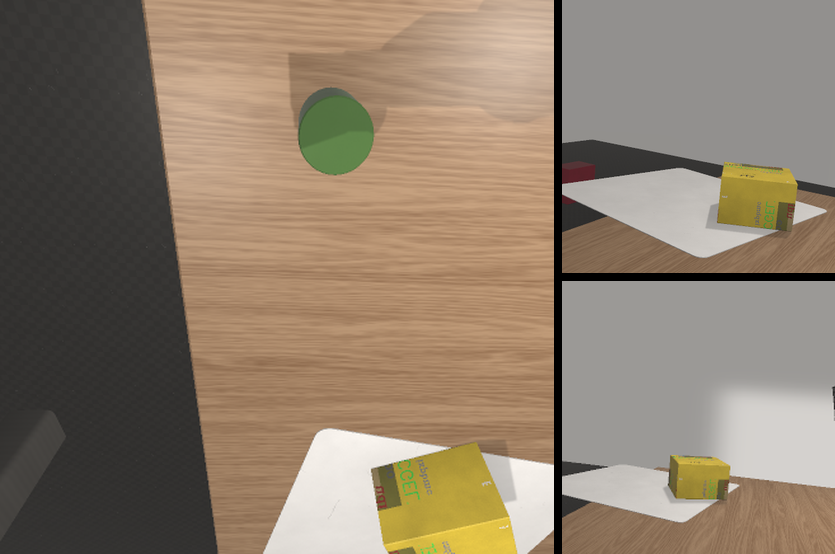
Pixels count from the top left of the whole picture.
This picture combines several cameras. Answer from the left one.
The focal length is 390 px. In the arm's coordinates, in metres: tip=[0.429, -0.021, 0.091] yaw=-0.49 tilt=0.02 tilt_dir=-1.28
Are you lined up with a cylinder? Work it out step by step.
Cylinder: pixel (334, 131)
Where the gripper would land: (305, 171)
Error right in the image: about 0.014 m
Error up in the image: about 0.031 m
Image right, in the arm's axes = (cos(yaw), sin(yaw)) = (cos(-0.49), sin(-0.49)) = (0.882, -0.471)
Image up, in the arm's axes = (-sin(yaw), cos(yaw)) = (0.471, 0.882)
Move = error right * image right + error up * image up = 0.014 * (0.882, -0.471) + 0.031 * (0.471, 0.882) = (0.027, 0.021) m
Goal = tip + move = (0.429, -0.021) + (0.027, 0.021) = (0.456, 0.000) m
Length of the move = sqrt(0.027^2 + 0.021^2) = 0.034 m
Lined up (within 0.02 m)? 0.034 >= 0.02, so no
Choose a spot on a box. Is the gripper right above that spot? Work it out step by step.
Box: pixel (445, 519)
Where the gripper would land: (305, 171)
Error right in the image: about 0.113 m
Error up in the image: about -0.288 m
Image right, in the arm's axes = (cos(yaw), sin(yaw)) = (cos(-0.49), sin(-0.49)) = (0.882, -0.471)
Image up, in the arm's axes = (-sin(yaw), cos(yaw)) = (0.471, 0.882)
Move = error right * image right + error up * image up = 0.113 * (0.882, -0.471) + (-0.288) * (0.471, 0.882) = (-0.036, -0.307) m
Goal = tip + move = (0.429, -0.021) + (-0.036, -0.307) = (0.393, -0.328) m
Length of the move = sqrt((-0.036)^2 + (-0.307)^2) = 0.309 m
Lined up (within 0.02 m)? 0.309 >= 0.02, so no
